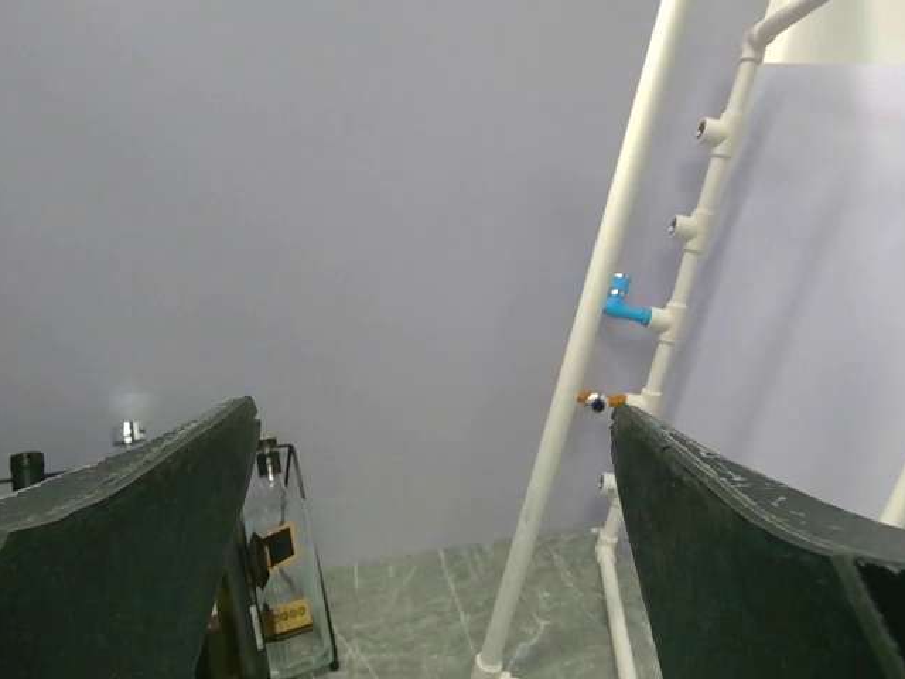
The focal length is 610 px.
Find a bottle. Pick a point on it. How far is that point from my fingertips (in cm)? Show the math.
Where the fingertips would meet: pixel (432, 415), depth: about 14.9 cm
Bottle: pixel (299, 644), depth: about 69.4 cm
Ahead = object depth - fingertip depth = 69.4 - 14.9 = 54.5 cm
Right of the fingertips: about -17.6 cm
Down from the fingertips: about 32.7 cm
Straight-line distance = sqrt(ahead^2 + right^2 + down^2) = sqrt(54.5^2 + (-17.6)^2 + 32.7^2) = 65.9 cm
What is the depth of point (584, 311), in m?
0.626
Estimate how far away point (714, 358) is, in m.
1.024
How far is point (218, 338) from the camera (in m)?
0.741
